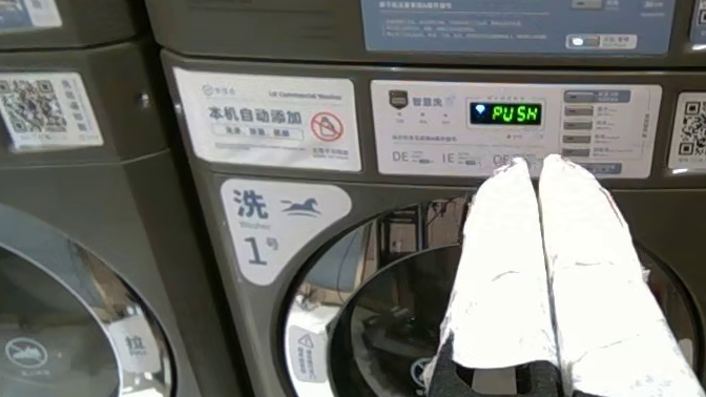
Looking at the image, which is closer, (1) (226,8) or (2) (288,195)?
(1) (226,8)

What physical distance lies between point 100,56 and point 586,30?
494 mm

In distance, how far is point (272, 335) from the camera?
920mm

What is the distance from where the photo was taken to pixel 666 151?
659 mm

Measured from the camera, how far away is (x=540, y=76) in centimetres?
63.6

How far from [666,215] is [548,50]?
23.5cm

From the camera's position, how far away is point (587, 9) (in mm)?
593

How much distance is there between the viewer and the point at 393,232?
0.781 m

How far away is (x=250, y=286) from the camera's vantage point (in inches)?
34.64

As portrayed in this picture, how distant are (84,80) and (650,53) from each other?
57.6 centimetres

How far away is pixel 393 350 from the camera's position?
0.891m

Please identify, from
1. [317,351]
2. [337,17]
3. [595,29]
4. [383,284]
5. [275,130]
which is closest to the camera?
[595,29]

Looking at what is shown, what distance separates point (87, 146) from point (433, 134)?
0.391 meters

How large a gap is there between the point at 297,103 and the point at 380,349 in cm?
35.1

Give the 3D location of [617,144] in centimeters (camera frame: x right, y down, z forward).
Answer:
(26.4, -5.5, 66.2)

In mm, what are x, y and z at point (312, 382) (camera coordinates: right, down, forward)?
(-50, 246, 944)

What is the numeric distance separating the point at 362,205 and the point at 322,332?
207mm

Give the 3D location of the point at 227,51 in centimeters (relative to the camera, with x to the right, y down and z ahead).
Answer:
(-11.7, -14.1, 70.5)

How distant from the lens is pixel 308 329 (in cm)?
89.4

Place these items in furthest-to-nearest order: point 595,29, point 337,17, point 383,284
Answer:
point 383,284, point 337,17, point 595,29

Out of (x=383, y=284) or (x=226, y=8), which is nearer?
(x=226, y=8)

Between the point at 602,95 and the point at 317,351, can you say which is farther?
the point at 317,351

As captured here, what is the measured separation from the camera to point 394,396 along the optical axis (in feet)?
3.090
